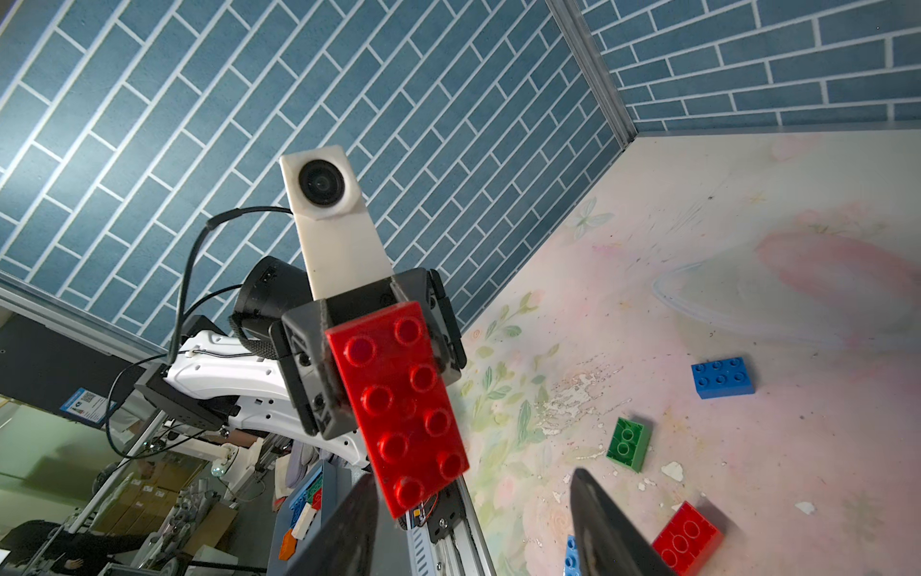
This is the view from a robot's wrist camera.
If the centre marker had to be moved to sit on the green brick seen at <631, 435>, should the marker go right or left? Right.
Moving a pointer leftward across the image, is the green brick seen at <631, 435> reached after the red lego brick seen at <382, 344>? No.
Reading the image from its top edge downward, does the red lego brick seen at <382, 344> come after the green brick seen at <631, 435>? No.
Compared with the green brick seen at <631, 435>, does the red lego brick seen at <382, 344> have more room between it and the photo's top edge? No.
